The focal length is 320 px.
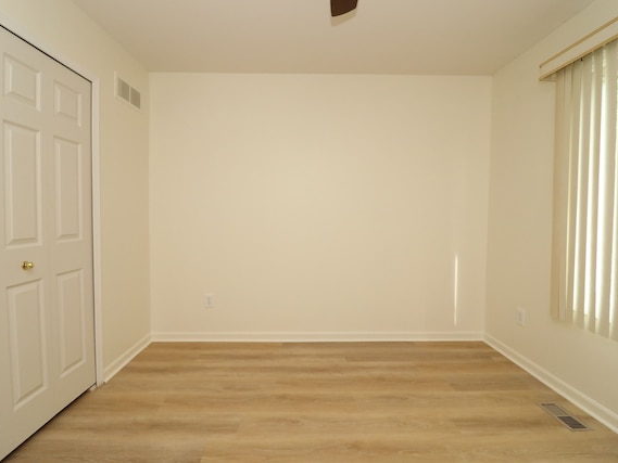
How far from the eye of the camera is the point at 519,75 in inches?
112

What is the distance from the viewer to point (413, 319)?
3318mm

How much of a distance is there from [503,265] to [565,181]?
1.01 metres

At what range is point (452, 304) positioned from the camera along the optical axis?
3.32 metres

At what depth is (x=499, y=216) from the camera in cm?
311

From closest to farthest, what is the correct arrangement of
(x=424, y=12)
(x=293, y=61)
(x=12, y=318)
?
(x=12, y=318)
(x=424, y=12)
(x=293, y=61)

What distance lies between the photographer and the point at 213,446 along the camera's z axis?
5.81 feet

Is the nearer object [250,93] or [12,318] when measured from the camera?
[12,318]

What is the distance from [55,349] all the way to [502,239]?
3600 millimetres

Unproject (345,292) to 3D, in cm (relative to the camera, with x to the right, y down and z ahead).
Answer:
(37, 62, 330)

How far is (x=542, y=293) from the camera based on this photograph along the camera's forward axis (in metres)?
2.57

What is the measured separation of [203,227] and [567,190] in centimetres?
301

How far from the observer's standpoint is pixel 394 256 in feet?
10.8

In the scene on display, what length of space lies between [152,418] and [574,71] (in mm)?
3599

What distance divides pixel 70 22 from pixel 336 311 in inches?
121

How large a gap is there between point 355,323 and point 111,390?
84.7 inches

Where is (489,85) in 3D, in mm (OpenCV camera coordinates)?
(1797, -1463, 3254)

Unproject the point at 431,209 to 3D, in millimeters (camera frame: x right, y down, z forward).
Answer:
(1241, -220, 3294)

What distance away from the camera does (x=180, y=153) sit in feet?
10.4

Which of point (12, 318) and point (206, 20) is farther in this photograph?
point (206, 20)

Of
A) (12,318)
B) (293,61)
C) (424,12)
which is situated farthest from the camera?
(293,61)

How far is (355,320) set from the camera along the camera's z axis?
3.30 m

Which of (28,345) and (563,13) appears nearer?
(28,345)
